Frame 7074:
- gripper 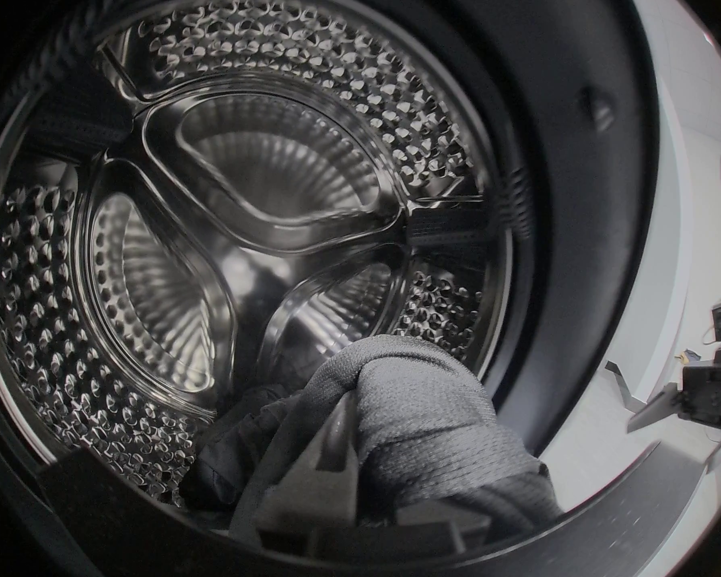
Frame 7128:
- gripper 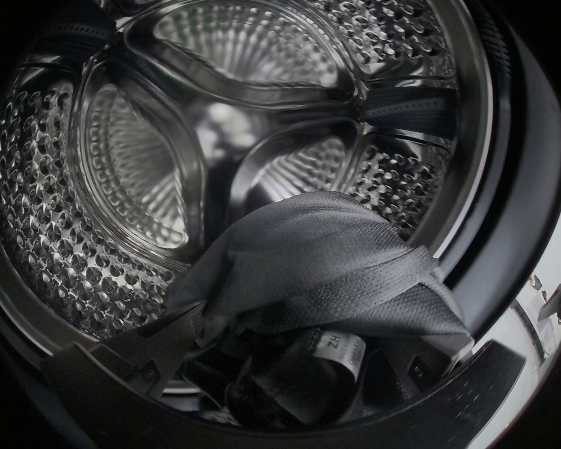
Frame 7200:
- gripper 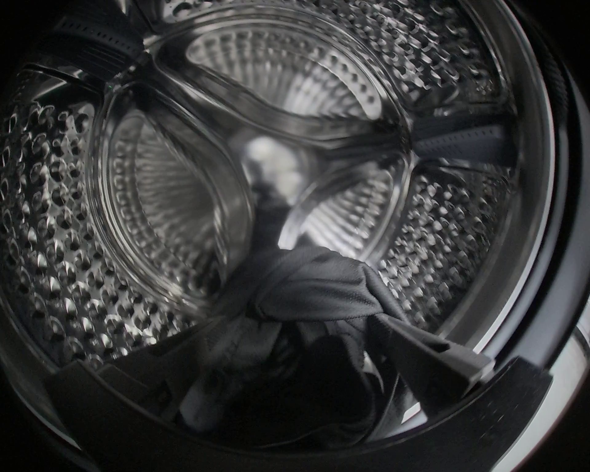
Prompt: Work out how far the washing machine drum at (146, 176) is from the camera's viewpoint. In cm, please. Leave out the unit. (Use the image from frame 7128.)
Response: 15.8

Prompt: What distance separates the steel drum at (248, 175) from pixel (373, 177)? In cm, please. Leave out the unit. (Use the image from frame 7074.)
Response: 17.8

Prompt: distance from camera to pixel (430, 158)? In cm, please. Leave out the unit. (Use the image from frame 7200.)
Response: 18.9

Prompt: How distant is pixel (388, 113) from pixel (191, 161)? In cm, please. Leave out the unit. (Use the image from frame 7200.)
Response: 28.6

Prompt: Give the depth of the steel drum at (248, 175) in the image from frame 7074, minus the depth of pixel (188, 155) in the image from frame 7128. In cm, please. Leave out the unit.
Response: 5.0

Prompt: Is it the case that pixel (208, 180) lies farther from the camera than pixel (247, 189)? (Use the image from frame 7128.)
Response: no

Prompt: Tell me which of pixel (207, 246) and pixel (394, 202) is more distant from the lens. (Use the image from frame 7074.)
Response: pixel (394, 202)

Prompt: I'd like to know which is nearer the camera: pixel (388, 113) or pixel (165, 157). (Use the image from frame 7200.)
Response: pixel (165, 157)

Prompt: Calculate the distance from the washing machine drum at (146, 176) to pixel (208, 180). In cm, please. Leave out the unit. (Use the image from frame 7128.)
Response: 9.0

